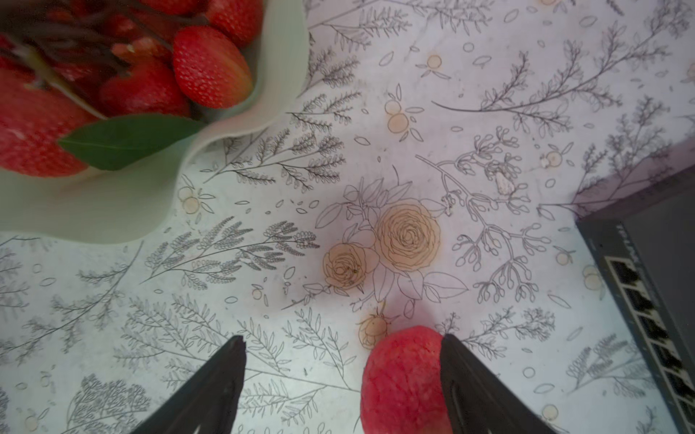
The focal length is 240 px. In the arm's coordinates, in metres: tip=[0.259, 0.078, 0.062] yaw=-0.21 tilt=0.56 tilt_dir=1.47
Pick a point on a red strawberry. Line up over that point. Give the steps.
Red strawberry: at (211, 68)
Going straight down, the gripper lands at: (346, 308)
Offset right in the picture ≈ -0.067 m
Offset up in the picture ≈ 0.121 m
Picture right, in the arm's axes = (cos(yaw), sin(yaw)) = (cos(-0.21), sin(-0.21)) = (0.978, -0.208)
Picture up, in the arm's axes = (-sin(yaw), cos(yaw)) = (0.208, 0.978)
Move = offset right · picture right + offset up · picture up = -0.067 · (0.978, -0.208) + 0.121 · (0.208, 0.978) = (-0.040, 0.132) m
Target = tip + move = (0.259, 0.078) + (-0.040, 0.132) = (0.219, 0.210) m
Distance to move = √((-0.040)² + 0.132²) = 0.138 m
Lined up before moving (within 0.02 m)? 0.138 ≥ 0.02, so no
